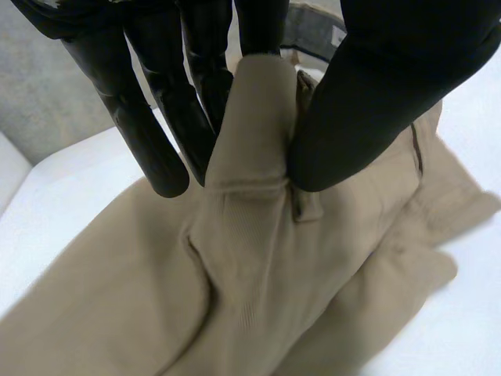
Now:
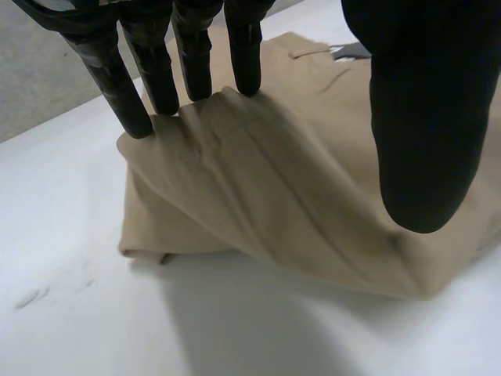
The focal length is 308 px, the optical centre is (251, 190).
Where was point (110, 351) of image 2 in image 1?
out of view
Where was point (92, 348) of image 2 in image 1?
out of view
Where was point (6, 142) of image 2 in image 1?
[103, 134]
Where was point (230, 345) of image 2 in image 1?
out of view
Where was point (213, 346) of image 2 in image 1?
out of view
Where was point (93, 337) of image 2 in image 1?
out of view
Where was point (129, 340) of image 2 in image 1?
out of view
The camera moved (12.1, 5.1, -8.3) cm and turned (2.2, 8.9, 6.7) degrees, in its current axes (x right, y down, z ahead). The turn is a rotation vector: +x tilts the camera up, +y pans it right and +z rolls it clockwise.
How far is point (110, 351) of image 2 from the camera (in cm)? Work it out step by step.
Same point in image 1: out of view, so can't triangulate
Depth by eye: about 18.4 cm
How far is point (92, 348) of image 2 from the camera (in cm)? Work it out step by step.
Same point in image 1: out of view, so can't triangulate
Depth by eye: about 18.9 cm
